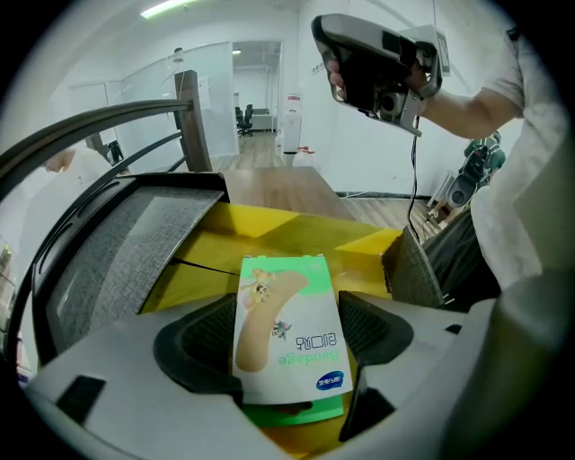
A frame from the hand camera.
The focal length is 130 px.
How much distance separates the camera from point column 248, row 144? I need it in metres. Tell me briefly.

Roughly 3.51 m from the viewpoint.

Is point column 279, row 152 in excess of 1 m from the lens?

yep

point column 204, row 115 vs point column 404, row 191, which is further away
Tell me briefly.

Point column 204, row 115 sits farther back.

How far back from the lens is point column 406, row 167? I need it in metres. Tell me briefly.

I'd say 1.53 m.

